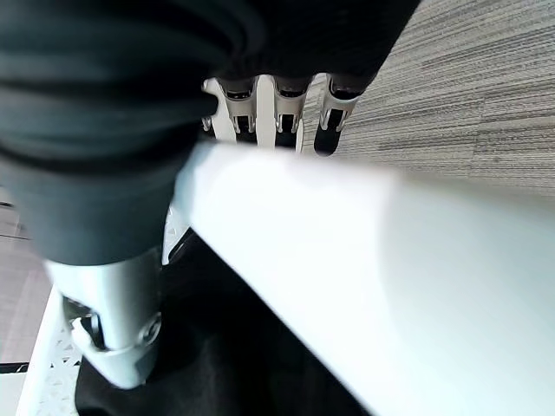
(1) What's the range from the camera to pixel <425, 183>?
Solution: 7.8 centimeters
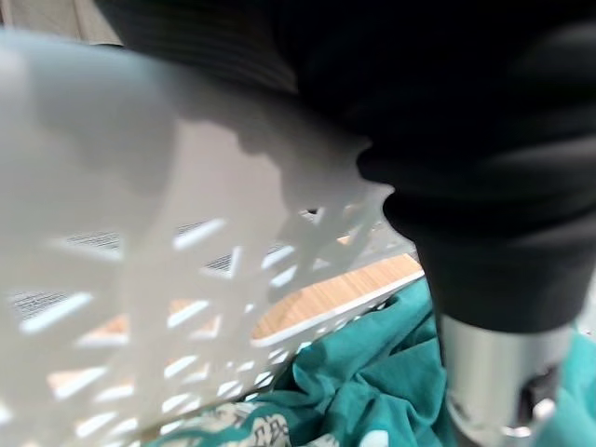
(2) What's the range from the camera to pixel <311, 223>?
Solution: 8.4 centimeters
